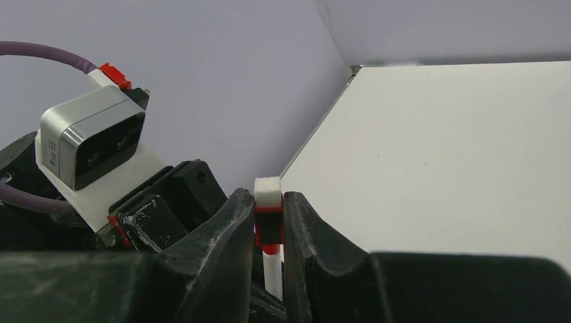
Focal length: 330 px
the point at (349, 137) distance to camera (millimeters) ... 703
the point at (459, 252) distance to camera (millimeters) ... 439
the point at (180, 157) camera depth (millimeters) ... 658
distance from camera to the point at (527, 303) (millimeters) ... 32
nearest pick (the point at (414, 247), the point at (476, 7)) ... point at (414, 247)
